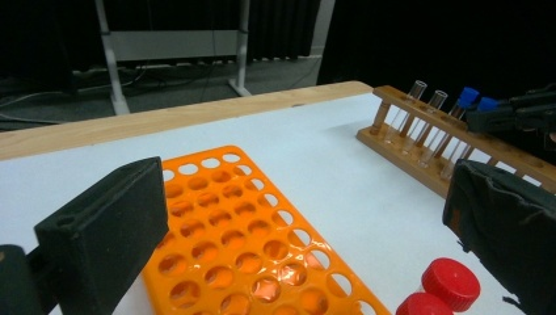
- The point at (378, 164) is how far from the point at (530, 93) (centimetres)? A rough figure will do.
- My estimate is 18 cm.
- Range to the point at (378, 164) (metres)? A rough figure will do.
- It's 0.40 m away.
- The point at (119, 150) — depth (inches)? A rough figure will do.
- Depth: 14 in.
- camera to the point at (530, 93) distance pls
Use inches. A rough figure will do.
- 12 in or so.
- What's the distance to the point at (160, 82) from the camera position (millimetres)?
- Close to 1901 mm.
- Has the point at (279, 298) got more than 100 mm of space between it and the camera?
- yes
